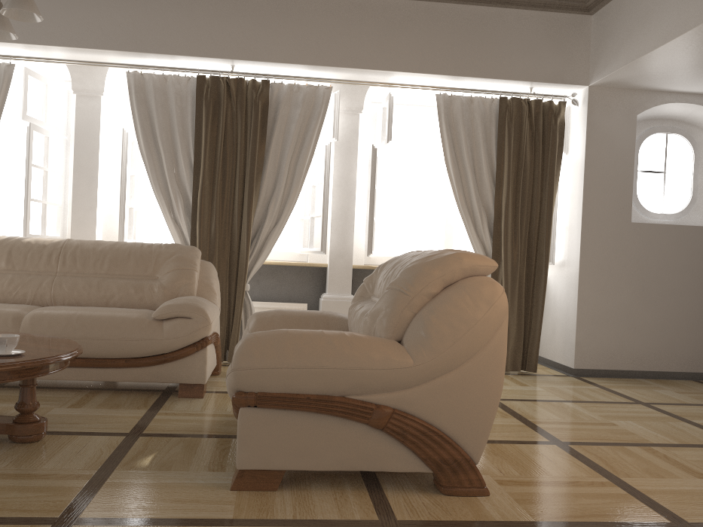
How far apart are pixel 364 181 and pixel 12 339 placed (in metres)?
3.84

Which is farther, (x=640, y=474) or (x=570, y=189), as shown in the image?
(x=570, y=189)

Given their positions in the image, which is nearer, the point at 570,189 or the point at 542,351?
the point at 570,189

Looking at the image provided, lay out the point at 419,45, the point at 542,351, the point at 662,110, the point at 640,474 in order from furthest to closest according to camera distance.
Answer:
the point at 542,351
the point at 662,110
the point at 419,45
the point at 640,474

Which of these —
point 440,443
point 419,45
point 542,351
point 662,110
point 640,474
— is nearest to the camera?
point 440,443

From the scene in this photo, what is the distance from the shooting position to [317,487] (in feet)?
7.96

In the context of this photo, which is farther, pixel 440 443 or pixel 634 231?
pixel 634 231

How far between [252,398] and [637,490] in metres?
1.53

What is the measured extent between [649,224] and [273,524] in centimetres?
438

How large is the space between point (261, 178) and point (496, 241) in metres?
1.93

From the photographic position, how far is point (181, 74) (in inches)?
216

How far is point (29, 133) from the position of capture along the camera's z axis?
5149 mm

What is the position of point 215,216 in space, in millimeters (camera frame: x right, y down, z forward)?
(-1030, -357, 5060)

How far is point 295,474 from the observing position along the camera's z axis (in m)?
2.56

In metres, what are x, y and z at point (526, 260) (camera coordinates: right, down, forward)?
(1.42, -0.02, 5.45)

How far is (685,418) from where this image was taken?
393 cm

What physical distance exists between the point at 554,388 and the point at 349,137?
2.59 metres

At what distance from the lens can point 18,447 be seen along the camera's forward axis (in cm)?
272

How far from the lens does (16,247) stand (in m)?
4.33

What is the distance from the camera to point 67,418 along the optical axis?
3.22 metres

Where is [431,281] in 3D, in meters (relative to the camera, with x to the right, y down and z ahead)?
(0.30, 0.07, 2.55)

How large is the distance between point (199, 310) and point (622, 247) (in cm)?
343

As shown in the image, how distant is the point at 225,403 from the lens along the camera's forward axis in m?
3.72
